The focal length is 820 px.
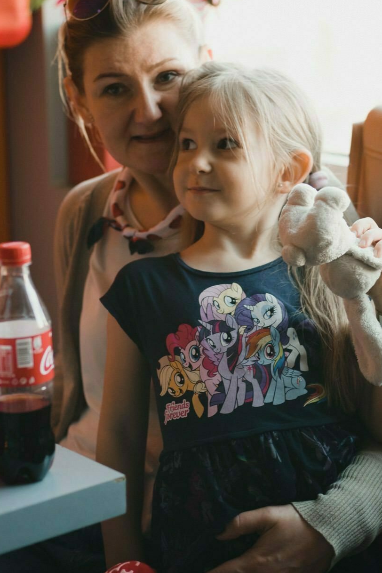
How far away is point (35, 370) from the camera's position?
0.81m

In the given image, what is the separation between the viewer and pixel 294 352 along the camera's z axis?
107 centimetres

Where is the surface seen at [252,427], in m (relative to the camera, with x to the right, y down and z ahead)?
(0.08, 0.17, 1.04)

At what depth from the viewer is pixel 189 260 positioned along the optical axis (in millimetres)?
1147

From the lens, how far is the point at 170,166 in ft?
4.11

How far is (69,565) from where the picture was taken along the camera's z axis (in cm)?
125

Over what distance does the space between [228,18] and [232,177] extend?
0.96 meters

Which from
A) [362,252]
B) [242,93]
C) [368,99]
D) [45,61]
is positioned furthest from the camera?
[45,61]

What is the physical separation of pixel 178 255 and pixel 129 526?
385 millimetres

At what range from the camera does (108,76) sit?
131 cm

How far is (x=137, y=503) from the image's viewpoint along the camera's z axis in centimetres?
121

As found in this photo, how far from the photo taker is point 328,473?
105 cm

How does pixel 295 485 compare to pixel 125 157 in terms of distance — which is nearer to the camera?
pixel 295 485

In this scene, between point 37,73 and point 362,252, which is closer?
point 362,252

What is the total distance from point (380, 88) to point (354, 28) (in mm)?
137

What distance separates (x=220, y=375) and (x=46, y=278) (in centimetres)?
125

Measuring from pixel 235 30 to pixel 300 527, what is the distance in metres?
1.24

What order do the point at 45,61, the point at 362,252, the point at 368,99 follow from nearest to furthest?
1. the point at 362,252
2. the point at 368,99
3. the point at 45,61

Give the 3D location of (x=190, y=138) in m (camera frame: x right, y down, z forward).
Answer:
(0.00, -0.20, 1.12)

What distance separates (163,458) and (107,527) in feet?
0.53

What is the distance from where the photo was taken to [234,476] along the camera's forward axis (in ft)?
3.40

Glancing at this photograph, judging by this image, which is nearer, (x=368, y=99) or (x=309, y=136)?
(x=309, y=136)

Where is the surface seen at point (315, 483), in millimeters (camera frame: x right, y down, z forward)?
(155, 243, 1038)
